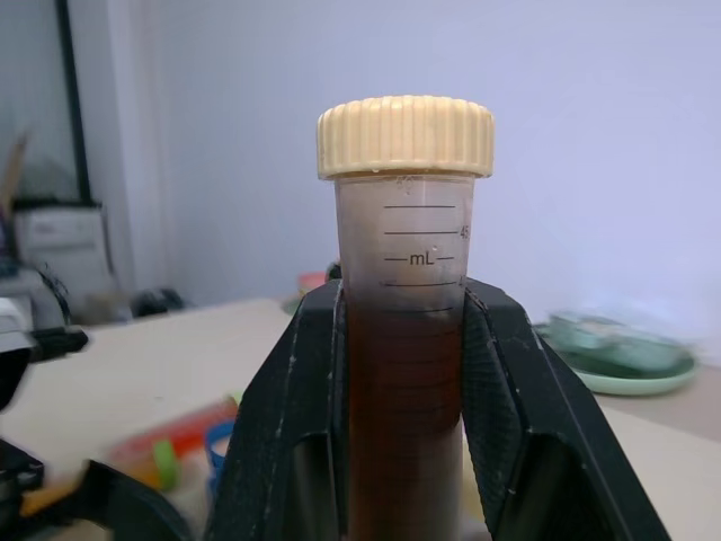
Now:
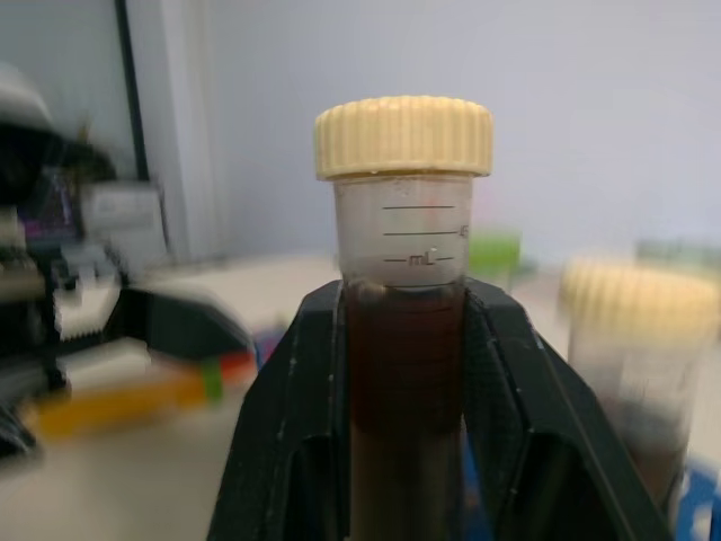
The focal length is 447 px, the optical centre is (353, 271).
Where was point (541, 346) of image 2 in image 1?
on the gripper
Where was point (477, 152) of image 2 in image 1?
on the gripper
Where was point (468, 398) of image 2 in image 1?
on the gripper
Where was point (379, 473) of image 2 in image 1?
moved
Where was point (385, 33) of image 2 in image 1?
[335, 91]
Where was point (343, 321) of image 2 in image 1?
on the gripper
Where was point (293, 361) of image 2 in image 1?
on the gripper
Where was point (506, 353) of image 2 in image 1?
on the gripper
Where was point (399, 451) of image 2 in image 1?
moved
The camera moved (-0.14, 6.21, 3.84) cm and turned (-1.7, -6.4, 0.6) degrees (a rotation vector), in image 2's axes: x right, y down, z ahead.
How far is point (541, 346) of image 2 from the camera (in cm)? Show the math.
Same point in image 1: it moves with the camera, so can't triangulate
Depth by eye ≈ 6.9 cm
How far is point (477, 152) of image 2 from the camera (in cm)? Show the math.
Same point in image 1: it moves with the camera, so can't triangulate
Depth by eye ≈ 7.5 cm
